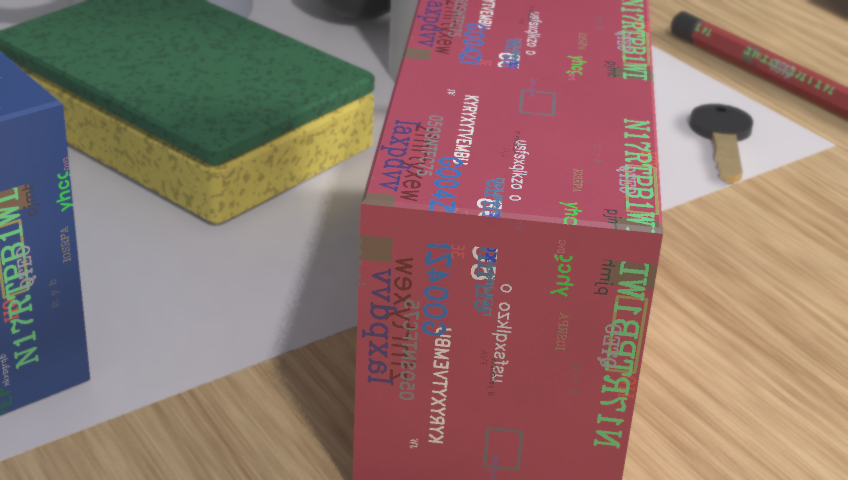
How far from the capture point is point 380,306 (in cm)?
28.9

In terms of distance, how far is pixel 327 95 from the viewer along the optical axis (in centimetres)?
42.0

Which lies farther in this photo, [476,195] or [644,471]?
[644,471]

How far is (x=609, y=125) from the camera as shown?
1.007 feet

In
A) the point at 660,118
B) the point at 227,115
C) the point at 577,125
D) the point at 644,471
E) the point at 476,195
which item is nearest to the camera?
the point at 476,195

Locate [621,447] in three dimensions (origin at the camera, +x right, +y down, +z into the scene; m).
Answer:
(0.042, 0.044, 0.302)

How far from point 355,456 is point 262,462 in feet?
0.08

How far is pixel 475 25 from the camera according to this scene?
347mm

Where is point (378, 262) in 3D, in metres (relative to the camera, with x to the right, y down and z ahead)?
(-0.009, 0.004, 0.283)

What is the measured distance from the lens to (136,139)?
0.41m

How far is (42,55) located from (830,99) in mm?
259

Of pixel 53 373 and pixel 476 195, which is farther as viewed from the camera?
pixel 53 373

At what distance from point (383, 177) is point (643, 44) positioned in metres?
0.09

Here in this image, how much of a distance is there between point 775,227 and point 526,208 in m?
0.17

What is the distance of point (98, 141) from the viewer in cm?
42.6

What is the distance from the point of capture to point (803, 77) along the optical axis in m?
0.49

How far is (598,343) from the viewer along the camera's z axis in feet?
0.94
